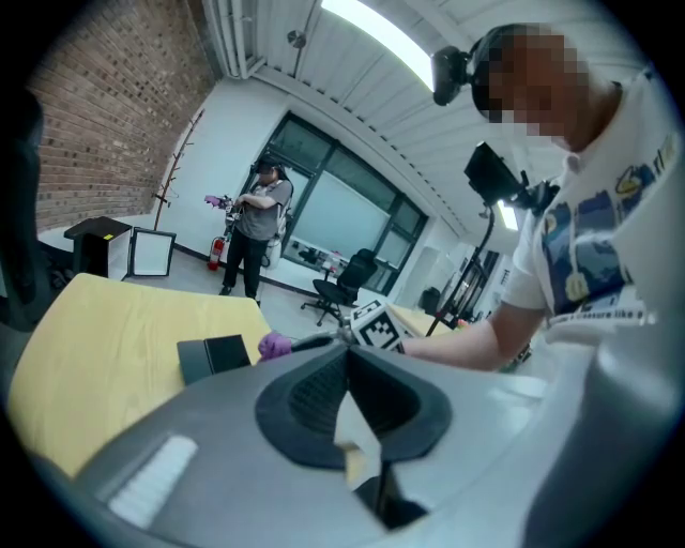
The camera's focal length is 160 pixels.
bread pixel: not found
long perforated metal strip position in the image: not in view
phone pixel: (212,355)
